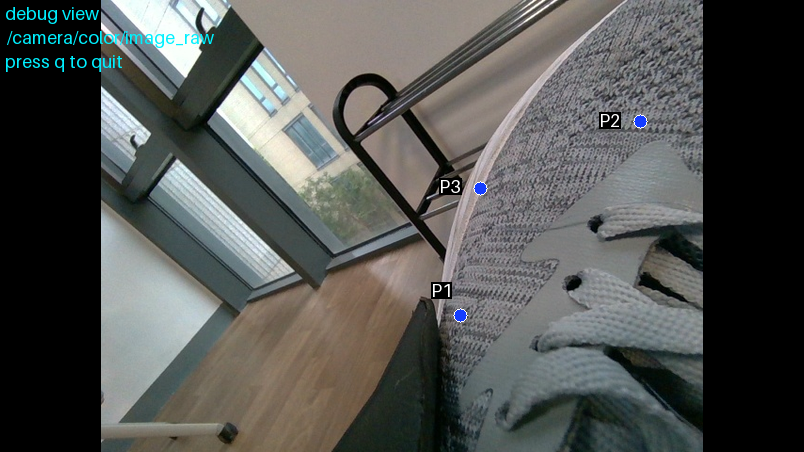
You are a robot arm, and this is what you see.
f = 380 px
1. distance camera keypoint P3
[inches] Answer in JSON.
{"value_in": 4.4}
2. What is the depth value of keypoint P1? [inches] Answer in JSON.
{"value_in": 3.3}
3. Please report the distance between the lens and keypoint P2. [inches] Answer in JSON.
{"value_in": 3.2}
